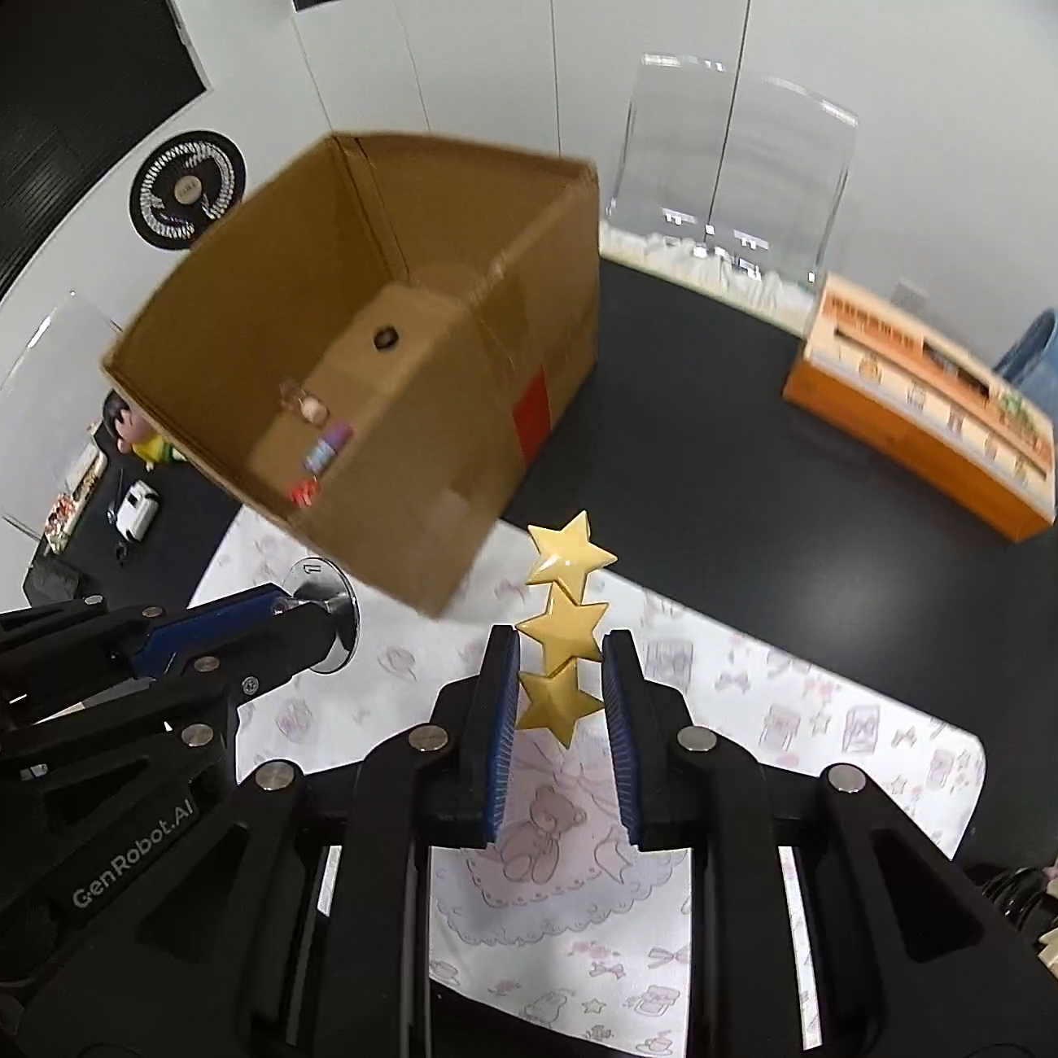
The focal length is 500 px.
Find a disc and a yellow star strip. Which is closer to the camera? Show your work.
Disc: at (188, 181), depth: about 54.6 cm
Yellow star strip: at (568, 556), depth: about 12.6 cm
Depths: 12.6 < 54.6
Closer: yellow star strip
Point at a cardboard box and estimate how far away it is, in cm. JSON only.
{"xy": [469, 247], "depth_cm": 42.4}
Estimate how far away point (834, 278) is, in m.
0.429
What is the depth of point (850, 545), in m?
0.404
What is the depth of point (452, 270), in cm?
46.8
